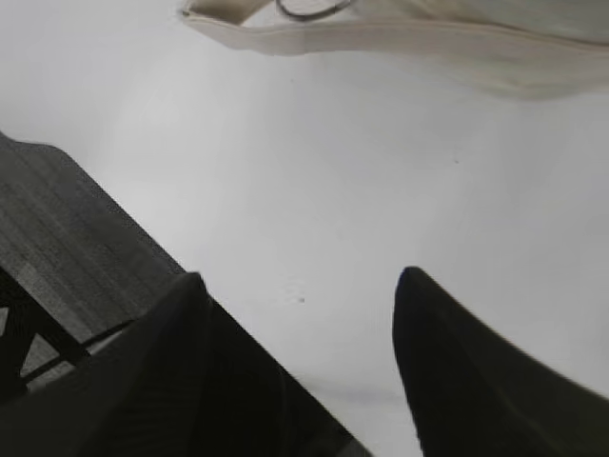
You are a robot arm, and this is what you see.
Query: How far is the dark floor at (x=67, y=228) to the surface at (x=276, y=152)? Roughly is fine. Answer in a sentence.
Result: The dark floor at (x=67, y=228) and the surface at (x=276, y=152) are 1134 mm apart.
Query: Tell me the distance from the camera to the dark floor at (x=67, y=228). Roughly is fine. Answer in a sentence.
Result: Along the camera's viewing axis, the dark floor at (x=67, y=228) is 1214 mm out.
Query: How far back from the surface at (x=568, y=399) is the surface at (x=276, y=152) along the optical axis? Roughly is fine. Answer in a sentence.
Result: The front-to-back separation from the surface at (x=568, y=399) back to the surface at (x=276, y=152) is 190 mm.
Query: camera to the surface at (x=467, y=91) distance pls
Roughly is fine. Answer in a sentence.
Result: Seen from the camera, the surface at (x=467, y=91) lies at a depth of 213 mm.
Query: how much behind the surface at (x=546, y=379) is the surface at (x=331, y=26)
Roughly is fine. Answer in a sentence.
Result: Relative to the camera, the surface at (x=331, y=26) is deeper than the surface at (x=546, y=379) by 169 mm.
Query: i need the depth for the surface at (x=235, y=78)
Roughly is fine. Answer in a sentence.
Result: The camera is separated from the surface at (x=235, y=78) by 267 mm.
